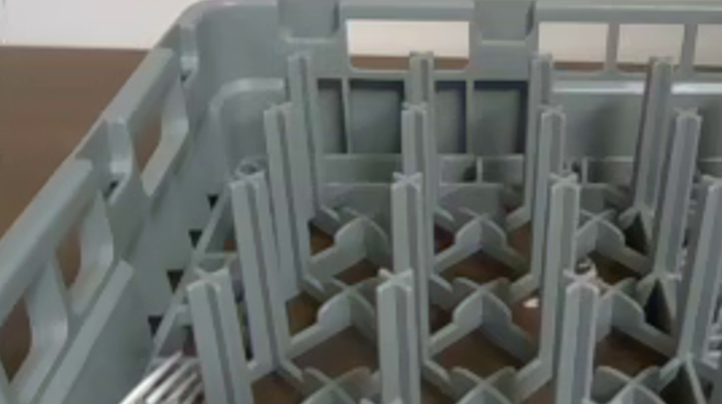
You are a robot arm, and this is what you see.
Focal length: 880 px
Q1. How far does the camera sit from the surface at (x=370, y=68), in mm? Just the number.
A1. 454

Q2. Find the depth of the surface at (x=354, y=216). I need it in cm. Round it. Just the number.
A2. 43

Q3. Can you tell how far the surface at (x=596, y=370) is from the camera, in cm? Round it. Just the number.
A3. 32

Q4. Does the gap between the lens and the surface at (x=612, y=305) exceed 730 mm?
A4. No

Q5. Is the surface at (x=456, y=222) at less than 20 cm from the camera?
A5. No

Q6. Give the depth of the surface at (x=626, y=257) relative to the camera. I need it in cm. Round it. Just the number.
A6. 39

